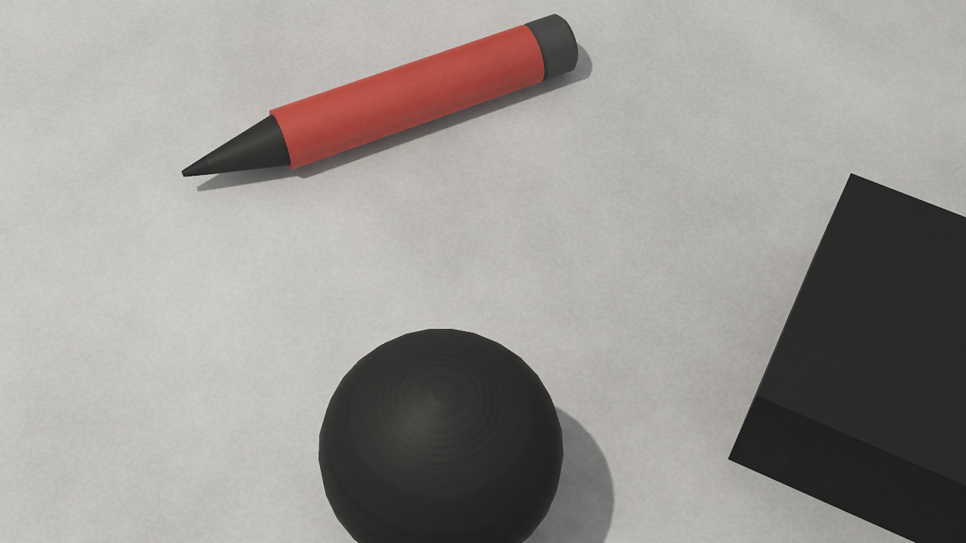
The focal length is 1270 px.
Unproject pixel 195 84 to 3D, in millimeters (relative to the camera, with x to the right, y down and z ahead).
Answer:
(-62, -40, 274)

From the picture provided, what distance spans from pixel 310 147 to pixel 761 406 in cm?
10.3

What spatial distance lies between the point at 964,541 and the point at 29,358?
17.0 centimetres

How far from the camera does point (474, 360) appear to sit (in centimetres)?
19.7

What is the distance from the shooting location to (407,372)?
0.639 ft

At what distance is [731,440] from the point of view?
0.232 meters

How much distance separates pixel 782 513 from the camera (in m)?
0.225

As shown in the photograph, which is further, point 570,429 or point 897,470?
point 570,429

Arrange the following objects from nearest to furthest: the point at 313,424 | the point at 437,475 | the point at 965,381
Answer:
the point at 437,475, the point at 965,381, the point at 313,424

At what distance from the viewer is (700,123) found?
271 millimetres

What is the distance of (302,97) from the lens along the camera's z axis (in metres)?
0.273

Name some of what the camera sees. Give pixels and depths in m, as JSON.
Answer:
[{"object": "marker", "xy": [398, 99], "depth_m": 0.258}]

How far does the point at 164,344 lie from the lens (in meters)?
0.240

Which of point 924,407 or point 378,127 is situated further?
point 378,127

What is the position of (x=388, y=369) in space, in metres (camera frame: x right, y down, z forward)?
(-0.015, 0.015, 0.196)

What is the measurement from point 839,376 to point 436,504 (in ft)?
0.234

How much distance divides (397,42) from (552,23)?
3.6 centimetres

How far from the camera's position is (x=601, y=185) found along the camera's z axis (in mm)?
262
